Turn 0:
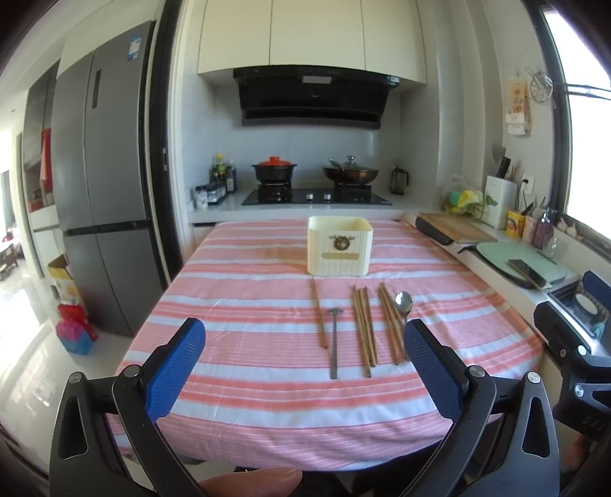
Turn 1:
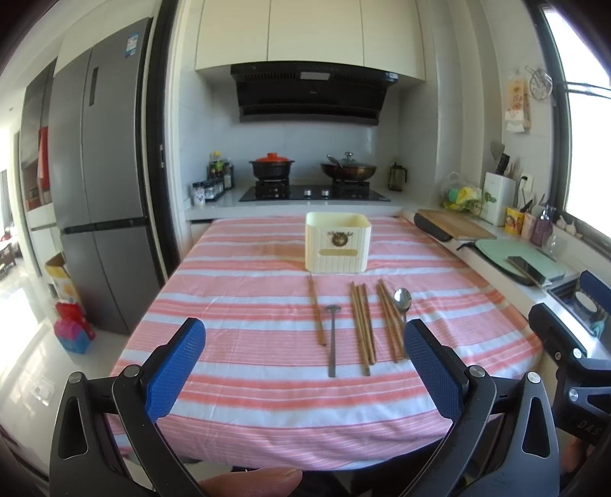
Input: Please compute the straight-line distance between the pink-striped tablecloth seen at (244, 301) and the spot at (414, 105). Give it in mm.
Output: Straight line: 1440 mm.
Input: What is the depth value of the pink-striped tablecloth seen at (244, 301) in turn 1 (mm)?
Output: Maybe 481 mm.
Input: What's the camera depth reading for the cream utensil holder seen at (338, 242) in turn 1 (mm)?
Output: 560 mm.
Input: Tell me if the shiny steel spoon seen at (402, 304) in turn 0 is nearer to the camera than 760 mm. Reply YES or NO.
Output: YES
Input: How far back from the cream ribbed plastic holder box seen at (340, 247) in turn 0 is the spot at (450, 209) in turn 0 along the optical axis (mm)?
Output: Close to 464 mm.
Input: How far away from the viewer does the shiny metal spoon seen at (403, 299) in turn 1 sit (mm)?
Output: Looks like 464 mm.
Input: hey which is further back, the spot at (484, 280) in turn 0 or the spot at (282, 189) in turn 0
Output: That would be the spot at (282, 189) in turn 0.
